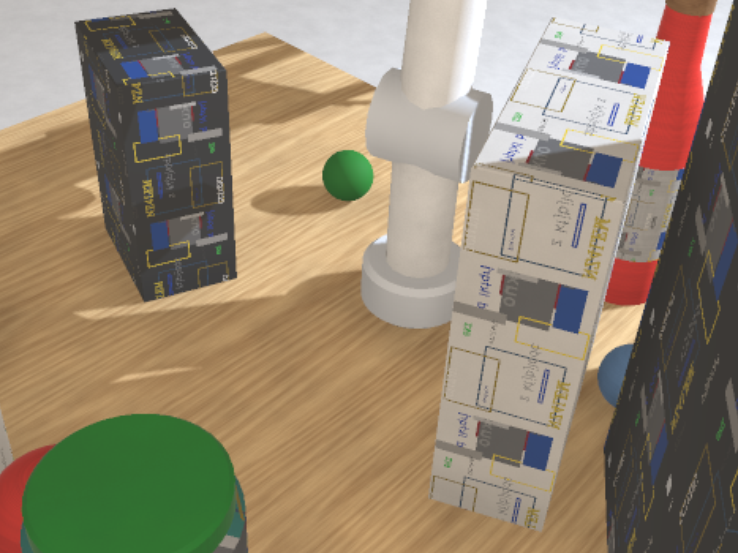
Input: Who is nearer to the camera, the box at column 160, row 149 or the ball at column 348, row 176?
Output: The box.
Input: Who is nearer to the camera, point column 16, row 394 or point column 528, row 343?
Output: Point column 528, row 343.
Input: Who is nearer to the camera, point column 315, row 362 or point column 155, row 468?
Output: Point column 155, row 468.
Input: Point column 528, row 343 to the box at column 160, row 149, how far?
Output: About 273 mm.
